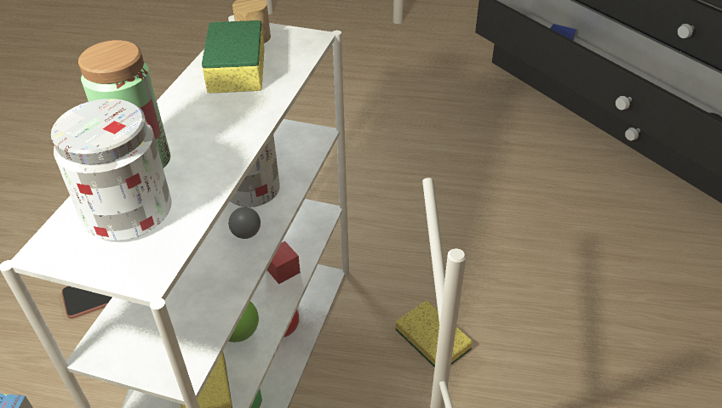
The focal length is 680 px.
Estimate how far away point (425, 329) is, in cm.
112.1
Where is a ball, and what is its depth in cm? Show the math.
Pixel: (244, 223)
Endpoints: (228, 222), (260, 222)
Span in pixels = 260 - 228 = 32 px
Real span: about 3.8 cm
Distance = focal length * real span / span in pixels = 680 * 3.8 / 32 = 80.8 cm
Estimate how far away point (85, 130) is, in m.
0.578
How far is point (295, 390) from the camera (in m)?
1.061
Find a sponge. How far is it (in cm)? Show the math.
Pixel: (233, 57)
Endpoints: (202, 58), (263, 55)
Span in pixels = sqrt((263 - 202)^2 + (58 - 55)^2) = 61 px
Real span: about 7.1 cm
Distance = focal length * real span / span in pixels = 680 * 7.1 / 61 = 79.1 cm
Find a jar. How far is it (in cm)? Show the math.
Pixel: (111, 168)
Endpoints: (89, 101), (134, 237)
Span in pixels = sqrt((134 - 89)^2 + (237 - 101)^2) = 143 px
Real span: about 12.8 cm
Distance = focal length * real span / span in pixels = 680 * 12.8 / 143 = 60.9 cm
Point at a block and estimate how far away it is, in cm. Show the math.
Pixel: (284, 263)
Endpoints: (270, 274), (296, 253)
Span in pixels = sqrt((296 - 270)^2 + (274 - 253)^2) = 33 px
Real span: about 4.9 cm
Distance = focal length * real span / span in pixels = 680 * 4.9 / 33 = 101.0 cm
